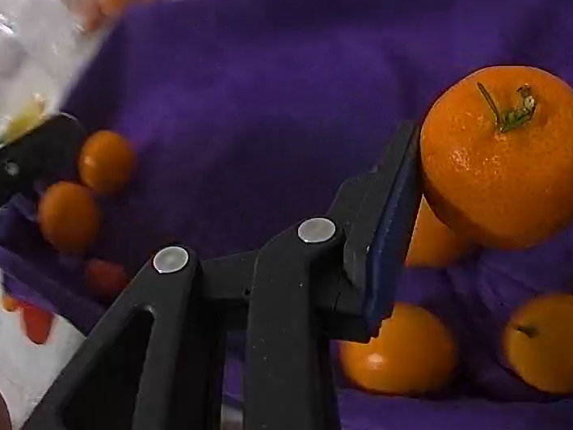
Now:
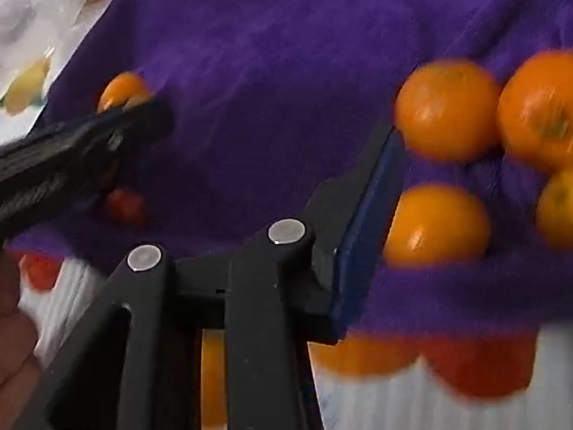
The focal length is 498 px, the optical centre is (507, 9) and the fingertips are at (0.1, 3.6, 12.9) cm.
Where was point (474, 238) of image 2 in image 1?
[437, 369]
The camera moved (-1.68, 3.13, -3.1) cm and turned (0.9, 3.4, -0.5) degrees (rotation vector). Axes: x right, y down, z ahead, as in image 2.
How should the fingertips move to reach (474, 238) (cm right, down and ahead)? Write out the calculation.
Match in image 1: (437, 369)
Lens distortion: too large to triangulate
Estimated depth ≈ 14.1 cm
Right of the camera ≈ -1.0 cm
Down from the camera ≈ 7.0 cm
From the fingertips = (right, down, depth) - fingertips = (-1.0, 7.0, 14.1) - (0.1, 3.6, 12.9) = (-1.1, 3.4, 1.2) cm
Would the fingertips close on that exact spot? no
